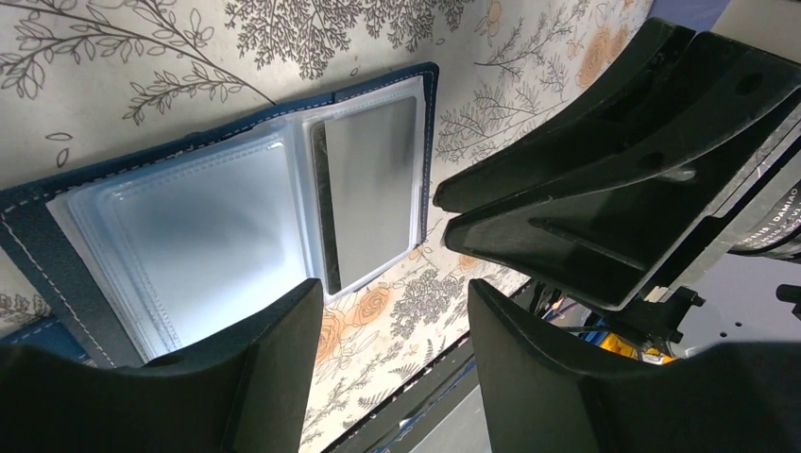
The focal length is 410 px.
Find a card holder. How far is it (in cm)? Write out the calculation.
Position in the image: (281, 200)
Edge pixels: (37, 288), (427, 167)
Size in pixels = sqrt((427 - 37)**2 + (288 - 167)**2) = 408 px
Real size ~ 15.5 cm
Depth = focal length * real size / size in pixels = 410 * 15.5 / 408 = 15.6 cm
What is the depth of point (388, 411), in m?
0.333
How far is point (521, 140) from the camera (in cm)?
18.2
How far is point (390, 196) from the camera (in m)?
0.193
